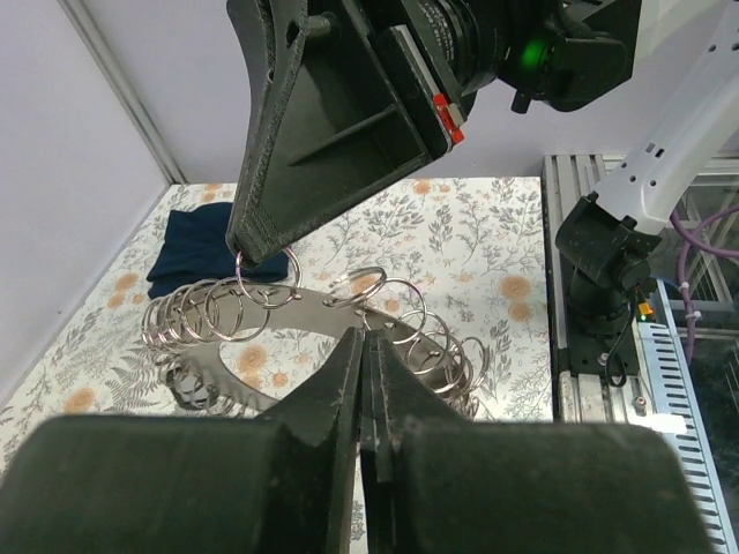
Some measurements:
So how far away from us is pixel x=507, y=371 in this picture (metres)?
About 0.512 metres.
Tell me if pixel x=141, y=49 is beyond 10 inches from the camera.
Yep.
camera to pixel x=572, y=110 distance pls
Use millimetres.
About 268 millimetres.
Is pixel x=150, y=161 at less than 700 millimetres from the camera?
Nope.
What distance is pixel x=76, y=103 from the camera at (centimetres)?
About 72.4 centimetres.
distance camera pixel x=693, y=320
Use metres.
About 0.511 metres.
